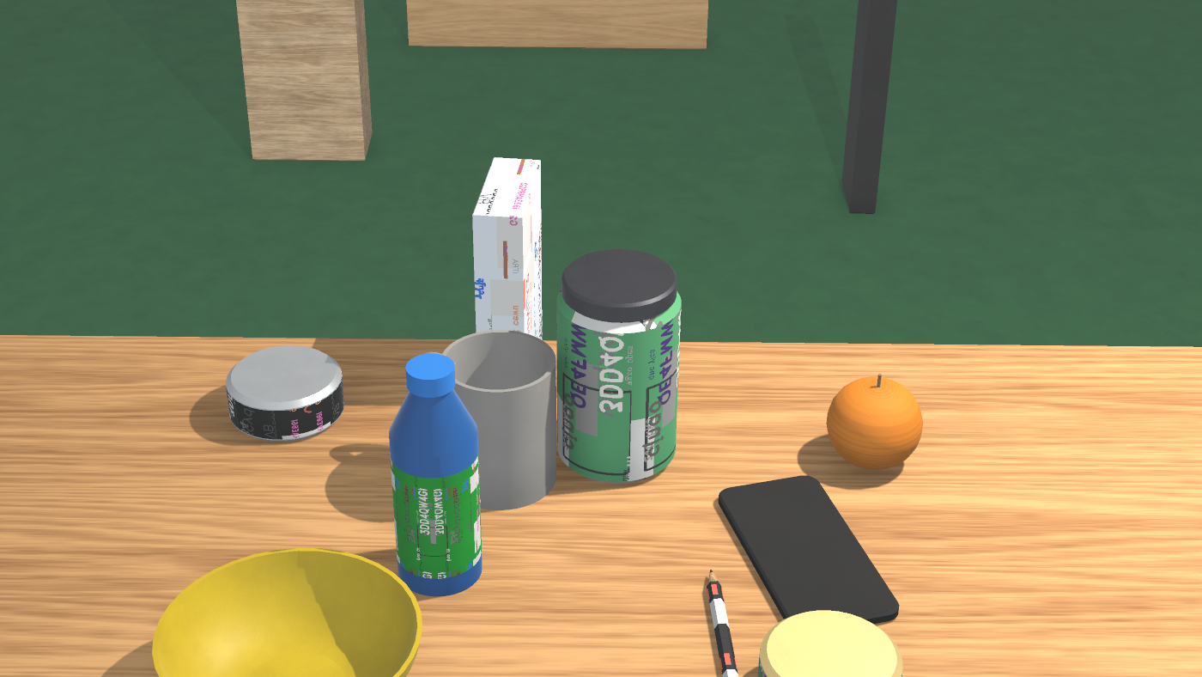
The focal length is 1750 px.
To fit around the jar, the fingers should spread 8 cm.
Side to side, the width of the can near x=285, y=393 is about 8 cm.
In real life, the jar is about 16 cm long.
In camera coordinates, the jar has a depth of 118 cm.
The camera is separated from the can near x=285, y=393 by 127 cm.
